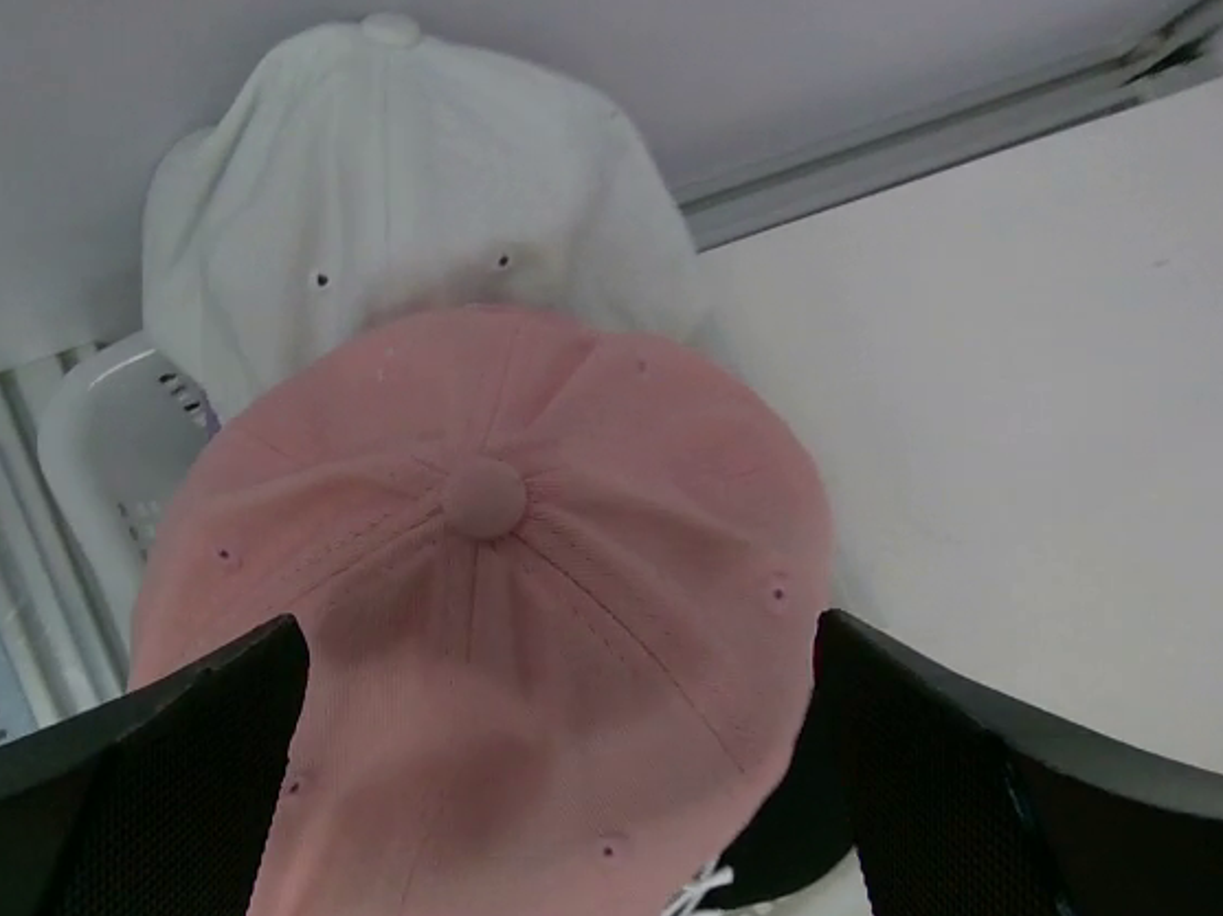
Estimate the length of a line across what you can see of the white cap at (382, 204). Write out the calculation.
Actual span ≈ 18.2 cm
Opposite edges: (143, 242), (653, 162)
Apparent span = √((653 - 143)² + (242 - 162)²) = 516 px
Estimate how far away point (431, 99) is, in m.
0.25
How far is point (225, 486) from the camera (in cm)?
18.5
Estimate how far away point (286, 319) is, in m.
0.26
